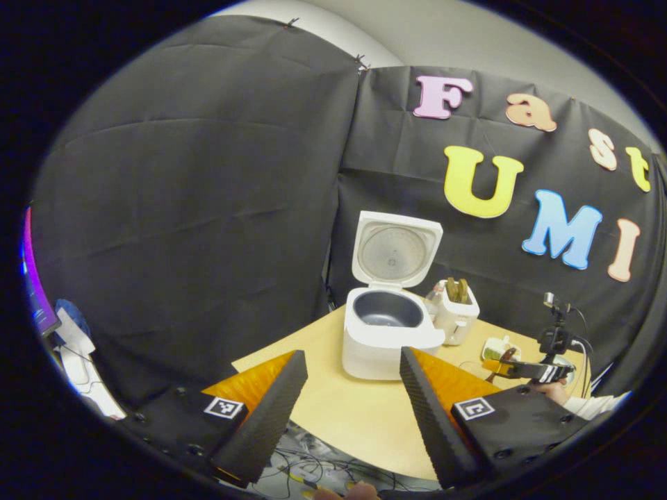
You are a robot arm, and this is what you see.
Of the wooden table near (x=354, y=410) and the spot at (x=370, y=150), the more distant from the viewpoint is the spot at (x=370, y=150).
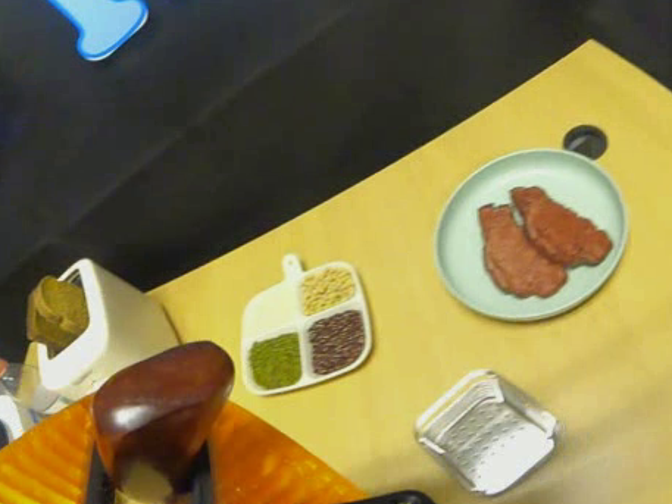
Of the pale green plate near (x=449, y=274) and the spot at (x=275, y=52), the more distant from the viewpoint is the spot at (x=275, y=52).
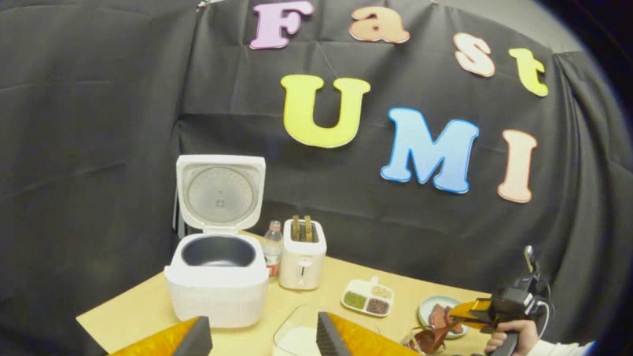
Of the white toaster near (x=302, y=266) and the white rice cooker near (x=218, y=283), the more distant from the viewpoint is the white toaster.
